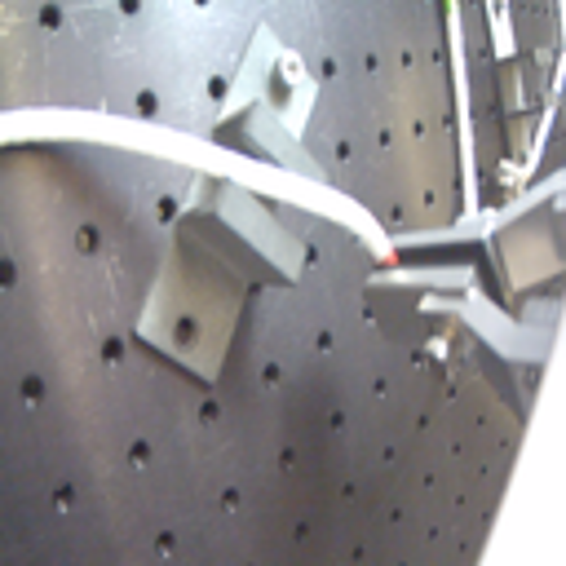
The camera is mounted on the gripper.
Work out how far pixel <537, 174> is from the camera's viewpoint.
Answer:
Depth: 27.9 cm.
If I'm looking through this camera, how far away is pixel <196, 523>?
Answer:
14.3 cm from the camera.
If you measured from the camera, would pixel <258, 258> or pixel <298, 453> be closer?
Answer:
It's pixel <258, 258>.
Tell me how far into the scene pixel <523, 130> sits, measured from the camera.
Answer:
25.9 cm.
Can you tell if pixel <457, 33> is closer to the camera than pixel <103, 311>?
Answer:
no
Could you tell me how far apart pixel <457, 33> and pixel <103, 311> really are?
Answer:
Close to 19.5 cm.
